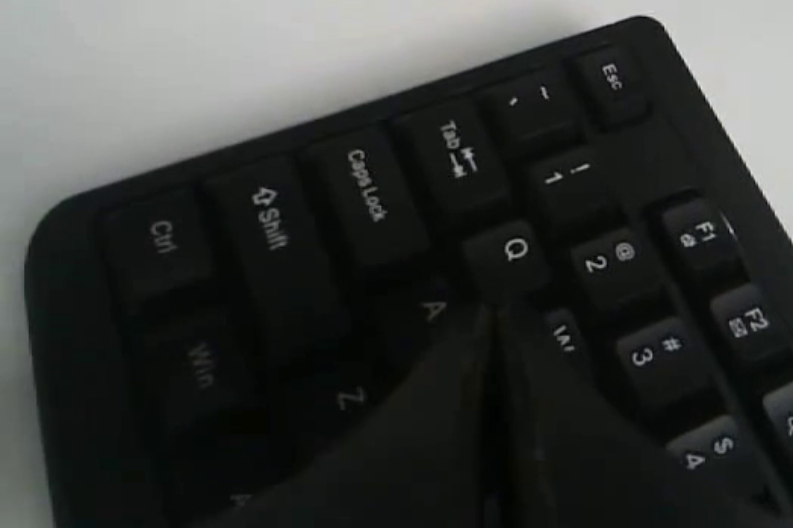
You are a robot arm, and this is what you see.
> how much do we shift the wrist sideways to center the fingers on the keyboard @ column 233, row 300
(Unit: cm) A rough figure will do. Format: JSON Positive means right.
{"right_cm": -5}
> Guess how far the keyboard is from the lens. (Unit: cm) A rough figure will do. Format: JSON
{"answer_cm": 13}
